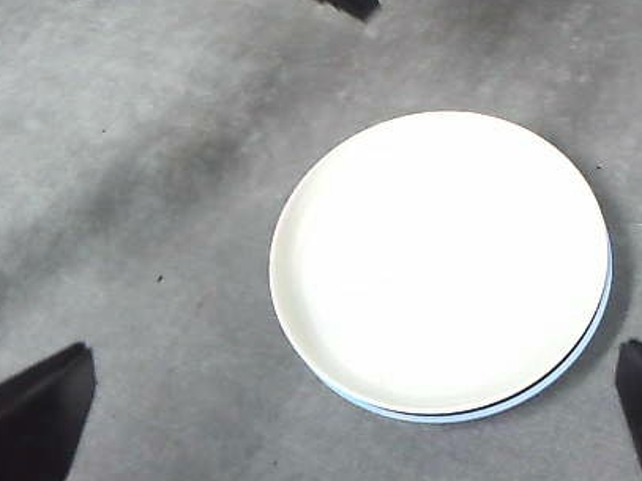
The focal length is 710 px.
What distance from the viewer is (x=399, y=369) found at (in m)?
0.417

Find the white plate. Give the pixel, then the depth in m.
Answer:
[437, 261], 0.451 m

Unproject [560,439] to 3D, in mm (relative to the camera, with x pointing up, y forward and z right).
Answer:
(-105, 379, 127)

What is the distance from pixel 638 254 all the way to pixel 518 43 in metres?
0.202

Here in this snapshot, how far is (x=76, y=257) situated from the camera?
553mm

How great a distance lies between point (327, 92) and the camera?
569 mm

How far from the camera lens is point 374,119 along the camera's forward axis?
53.9cm

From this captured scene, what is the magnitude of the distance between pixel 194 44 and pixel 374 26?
0.172 meters

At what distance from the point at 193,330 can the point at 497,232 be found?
0.211m

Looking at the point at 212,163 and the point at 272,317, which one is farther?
the point at 212,163

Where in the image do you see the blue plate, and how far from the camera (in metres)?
(556, 376), 0.382 metres

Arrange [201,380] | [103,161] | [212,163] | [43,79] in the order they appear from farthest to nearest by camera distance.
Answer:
[43,79]
[103,161]
[212,163]
[201,380]

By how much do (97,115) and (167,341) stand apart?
253 mm

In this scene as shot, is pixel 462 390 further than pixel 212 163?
No

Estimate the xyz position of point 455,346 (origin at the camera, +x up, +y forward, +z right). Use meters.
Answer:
(-0.062, 0.418, 0.079)

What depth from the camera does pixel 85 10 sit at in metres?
0.737

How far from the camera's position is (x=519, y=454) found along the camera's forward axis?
38.1 centimetres

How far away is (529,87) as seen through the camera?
1.672 ft

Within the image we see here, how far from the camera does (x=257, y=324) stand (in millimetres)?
473
